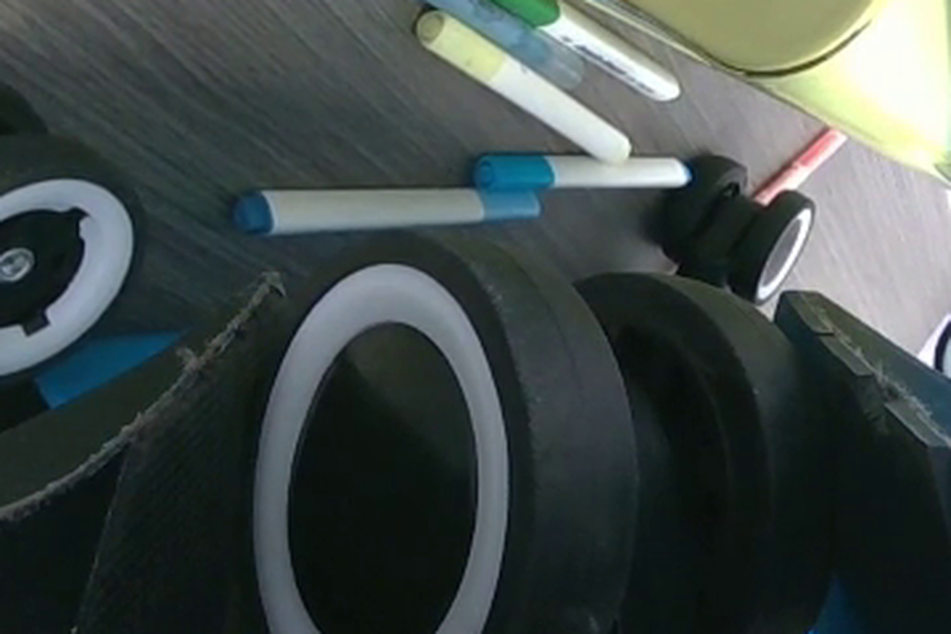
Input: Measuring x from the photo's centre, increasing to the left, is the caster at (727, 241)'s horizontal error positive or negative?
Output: Negative
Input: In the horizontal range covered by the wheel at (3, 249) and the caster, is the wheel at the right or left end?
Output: Left
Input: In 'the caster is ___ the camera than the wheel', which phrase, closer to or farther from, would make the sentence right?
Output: Farther from
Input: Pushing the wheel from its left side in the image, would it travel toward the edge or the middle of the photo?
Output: The middle
